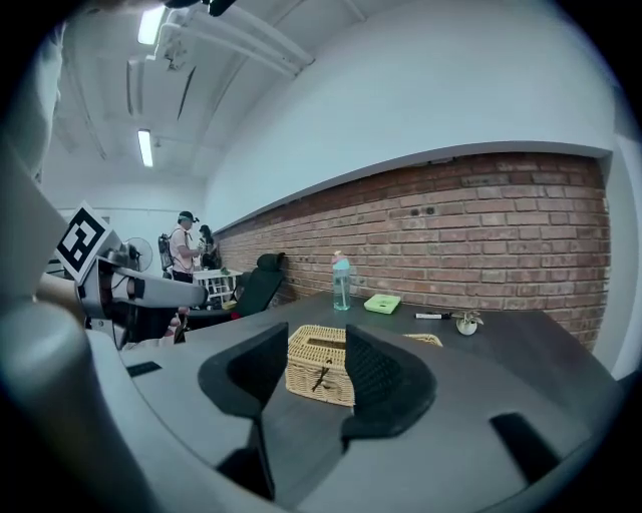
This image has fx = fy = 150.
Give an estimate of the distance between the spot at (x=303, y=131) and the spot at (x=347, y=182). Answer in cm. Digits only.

53.3

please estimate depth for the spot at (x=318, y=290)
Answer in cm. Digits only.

106.8

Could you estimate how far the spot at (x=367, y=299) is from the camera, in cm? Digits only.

81.1

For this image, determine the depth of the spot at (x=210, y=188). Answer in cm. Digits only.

299.6

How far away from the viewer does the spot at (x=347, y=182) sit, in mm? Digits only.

879

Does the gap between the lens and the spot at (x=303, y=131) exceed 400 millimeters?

yes

